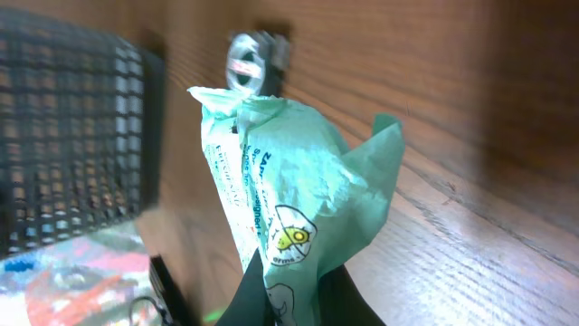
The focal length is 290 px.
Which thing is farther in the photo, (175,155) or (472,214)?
(175,155)

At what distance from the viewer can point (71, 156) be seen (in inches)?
18.30

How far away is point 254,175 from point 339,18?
7.32 inches

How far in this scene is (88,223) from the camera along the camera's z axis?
1.754ft

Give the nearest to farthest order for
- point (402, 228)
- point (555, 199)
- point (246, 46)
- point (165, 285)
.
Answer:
1. point (555, 199)
2. point (402, 228)
3. point (246, 46)
4. point (165, 285)

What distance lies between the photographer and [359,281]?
218 mm

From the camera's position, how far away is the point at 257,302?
0.061m

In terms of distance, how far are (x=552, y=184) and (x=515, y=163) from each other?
0.053 feet

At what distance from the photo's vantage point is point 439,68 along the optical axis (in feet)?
0.535

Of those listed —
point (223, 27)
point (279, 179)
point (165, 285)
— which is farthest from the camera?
point (165, 285)

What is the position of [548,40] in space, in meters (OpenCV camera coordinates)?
(0.115, -0.053, 0.127)

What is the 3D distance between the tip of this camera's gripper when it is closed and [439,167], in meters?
0.118

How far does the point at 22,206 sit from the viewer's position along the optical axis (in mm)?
450

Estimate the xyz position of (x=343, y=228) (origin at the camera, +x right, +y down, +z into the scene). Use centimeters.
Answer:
(1.4, 1.6, 7.1)

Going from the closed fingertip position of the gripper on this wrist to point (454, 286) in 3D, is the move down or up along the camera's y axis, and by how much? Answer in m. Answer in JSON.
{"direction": "down", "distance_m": 0.036}

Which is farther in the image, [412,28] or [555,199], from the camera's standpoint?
[412,28]

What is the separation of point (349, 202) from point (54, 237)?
2.028ft

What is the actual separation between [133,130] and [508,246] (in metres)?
0.546

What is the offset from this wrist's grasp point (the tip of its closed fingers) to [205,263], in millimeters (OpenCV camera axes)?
(-123, 121, 352)

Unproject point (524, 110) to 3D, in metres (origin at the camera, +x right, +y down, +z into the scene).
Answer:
(0.111, -0.024, 0.135)

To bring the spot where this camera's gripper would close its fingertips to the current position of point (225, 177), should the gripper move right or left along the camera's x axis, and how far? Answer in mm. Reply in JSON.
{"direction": "left", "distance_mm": 20}

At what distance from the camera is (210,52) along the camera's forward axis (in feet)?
1.252

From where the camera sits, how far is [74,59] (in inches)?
16.50

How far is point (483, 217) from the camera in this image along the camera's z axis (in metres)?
0.151

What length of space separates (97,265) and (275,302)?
1.152 m

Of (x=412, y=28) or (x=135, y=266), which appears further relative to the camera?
(x=135, y=266)

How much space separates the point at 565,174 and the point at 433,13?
4.08 inches
